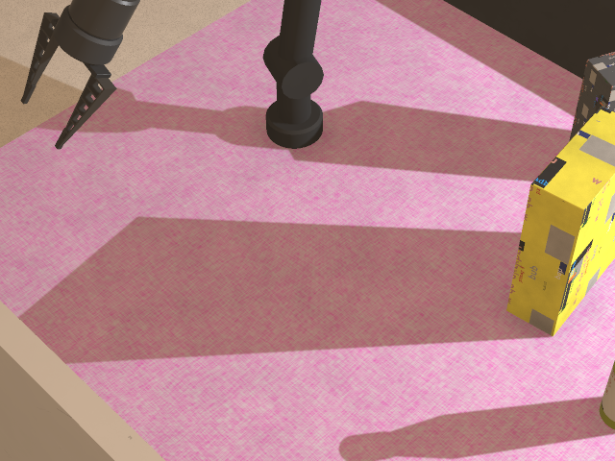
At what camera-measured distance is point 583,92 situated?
1514mm

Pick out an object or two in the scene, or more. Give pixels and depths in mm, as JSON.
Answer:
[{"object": "box", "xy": [567, 228], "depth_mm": 1271}]

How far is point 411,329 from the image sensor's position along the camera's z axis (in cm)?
141.7

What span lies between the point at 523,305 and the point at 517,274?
0.171ft

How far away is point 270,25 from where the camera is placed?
71.80 inches

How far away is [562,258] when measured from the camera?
130.7 cm

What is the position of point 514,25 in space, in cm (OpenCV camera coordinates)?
(36.5, -36.2, 201.7)

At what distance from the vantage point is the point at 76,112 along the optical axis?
141.3cm

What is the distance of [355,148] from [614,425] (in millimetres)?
548

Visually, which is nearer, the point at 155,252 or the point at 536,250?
the point at 536,250

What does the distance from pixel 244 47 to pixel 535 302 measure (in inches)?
26.13

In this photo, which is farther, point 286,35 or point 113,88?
point 286,35

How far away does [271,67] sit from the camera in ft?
5.118

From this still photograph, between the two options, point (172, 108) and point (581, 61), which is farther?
point (581, 61)

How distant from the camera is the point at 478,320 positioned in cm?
142.6

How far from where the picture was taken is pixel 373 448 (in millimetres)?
1305

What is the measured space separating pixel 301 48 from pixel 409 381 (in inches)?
18.45

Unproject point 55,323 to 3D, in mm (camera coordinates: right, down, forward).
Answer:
(-315, 116, 1430)
